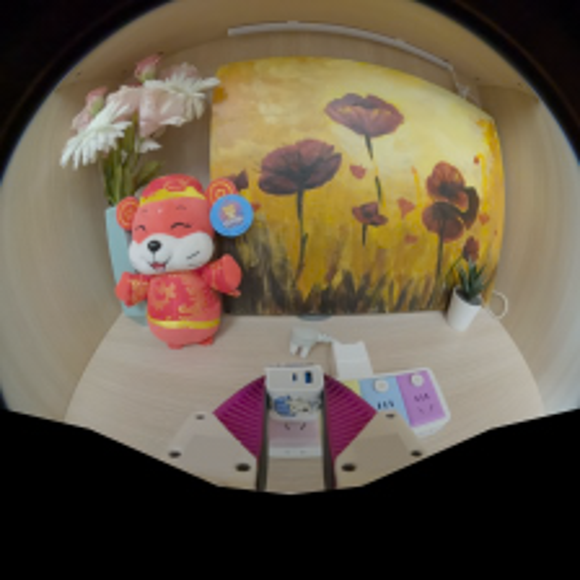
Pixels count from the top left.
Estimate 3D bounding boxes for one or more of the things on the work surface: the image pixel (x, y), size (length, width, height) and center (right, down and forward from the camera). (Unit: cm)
- white plug: [301, 340], [4.8, 2.0, 3.9], [2.5, 6.7, 27.0] cm

